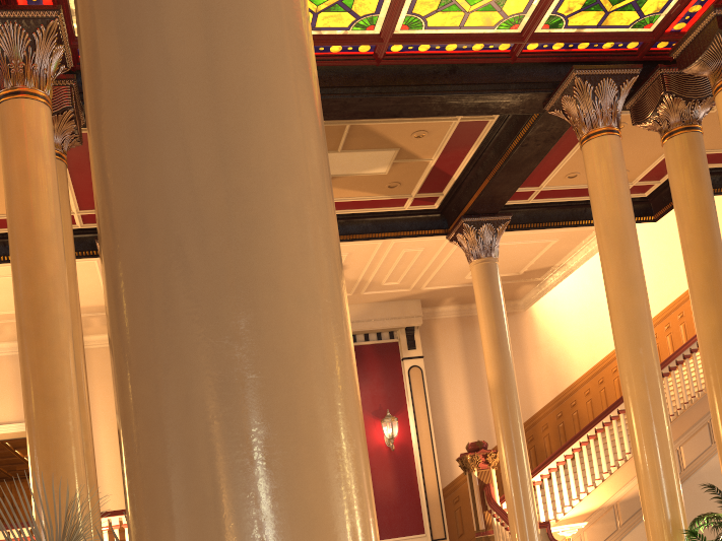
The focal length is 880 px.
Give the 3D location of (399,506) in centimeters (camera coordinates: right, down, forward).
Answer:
(72, 403, 1478)

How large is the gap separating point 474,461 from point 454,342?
16.3 feet

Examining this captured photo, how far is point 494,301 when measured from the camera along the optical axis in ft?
36.0

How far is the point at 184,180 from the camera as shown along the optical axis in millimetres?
1208

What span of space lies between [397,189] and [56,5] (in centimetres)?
513

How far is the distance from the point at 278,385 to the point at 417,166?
935 centimetres

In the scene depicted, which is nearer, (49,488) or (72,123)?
(49,488)

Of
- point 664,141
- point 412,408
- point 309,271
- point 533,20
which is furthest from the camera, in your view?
point 412,408

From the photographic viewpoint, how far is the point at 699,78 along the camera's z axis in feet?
27.6

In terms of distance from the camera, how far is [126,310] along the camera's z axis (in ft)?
3.95

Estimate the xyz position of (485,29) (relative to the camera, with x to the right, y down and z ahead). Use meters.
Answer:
(1.03, -1.97, 8.00)

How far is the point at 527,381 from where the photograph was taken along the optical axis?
16.3 m

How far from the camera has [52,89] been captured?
6.66 m

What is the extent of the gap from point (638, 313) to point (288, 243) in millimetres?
6930

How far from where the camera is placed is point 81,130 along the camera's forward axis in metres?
7.73

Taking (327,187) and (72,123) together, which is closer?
(327,187)

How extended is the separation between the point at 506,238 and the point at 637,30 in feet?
17.3

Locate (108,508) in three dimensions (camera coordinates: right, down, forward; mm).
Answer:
(-4108, 3848, 14107)

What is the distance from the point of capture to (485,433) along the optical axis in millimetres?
15783

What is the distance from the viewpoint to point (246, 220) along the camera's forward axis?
1.20 m

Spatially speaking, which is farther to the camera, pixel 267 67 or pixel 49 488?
pixel 49 488

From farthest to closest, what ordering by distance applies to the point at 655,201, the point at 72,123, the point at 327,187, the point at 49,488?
the point at 655,201 → the point at 72,123 → the point at 49,488 → the point at 327,187

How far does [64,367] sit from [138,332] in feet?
16.2
